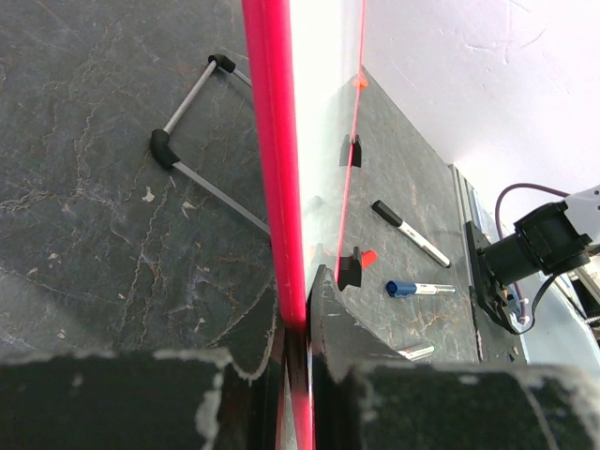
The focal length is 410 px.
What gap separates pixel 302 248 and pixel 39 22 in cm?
24.5

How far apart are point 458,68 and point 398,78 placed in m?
0.107

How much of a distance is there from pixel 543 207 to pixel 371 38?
0.423 metres

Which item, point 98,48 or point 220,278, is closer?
point 220,278

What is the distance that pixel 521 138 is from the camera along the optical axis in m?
0.778

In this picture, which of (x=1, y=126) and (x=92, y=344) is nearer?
(x=92, y=344)

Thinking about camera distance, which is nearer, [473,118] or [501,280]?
[501,280]

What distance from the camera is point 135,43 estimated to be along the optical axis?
0.289 metres

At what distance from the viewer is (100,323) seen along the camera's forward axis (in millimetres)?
173

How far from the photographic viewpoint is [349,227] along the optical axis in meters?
0.375

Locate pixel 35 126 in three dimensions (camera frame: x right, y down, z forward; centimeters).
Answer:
(-13.0, -4.8, 19.9)

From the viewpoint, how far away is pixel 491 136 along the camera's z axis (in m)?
0.789

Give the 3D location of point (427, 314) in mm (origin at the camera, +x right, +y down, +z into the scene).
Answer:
(125, 88, 396)

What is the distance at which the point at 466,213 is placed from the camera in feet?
2.345

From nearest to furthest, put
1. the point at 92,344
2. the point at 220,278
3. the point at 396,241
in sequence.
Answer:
the point at 92,344 → the point at 220,278 → the point at 396,241

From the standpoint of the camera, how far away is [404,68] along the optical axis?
2.462 feet

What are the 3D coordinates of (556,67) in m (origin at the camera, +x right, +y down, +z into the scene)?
(0.446, -0.275, 0.696)

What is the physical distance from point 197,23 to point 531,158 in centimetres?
70.1

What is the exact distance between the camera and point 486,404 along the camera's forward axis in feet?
0.104

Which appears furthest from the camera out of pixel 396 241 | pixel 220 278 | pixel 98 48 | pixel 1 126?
pixel 396 241

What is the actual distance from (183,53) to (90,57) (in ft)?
0.292

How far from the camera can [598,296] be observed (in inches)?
54.47

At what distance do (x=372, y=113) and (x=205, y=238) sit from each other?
448 millimetres
